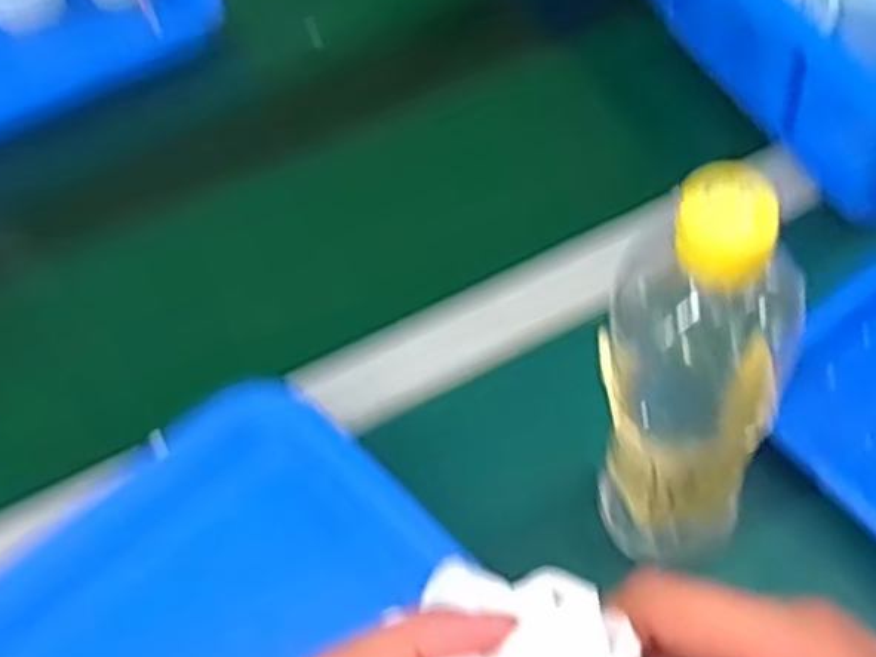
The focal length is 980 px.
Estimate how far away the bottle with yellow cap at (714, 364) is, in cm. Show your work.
Edge pixels: (759, 170), (628, 558)
True size ≈ 15.9 cm
Size in the image = √((759 − 628)² + (558 − 170)²) = 410 px
Distance from the camera = focal length × true size / size in the image = 980 × 15.9 / 410 = 38.0 cm
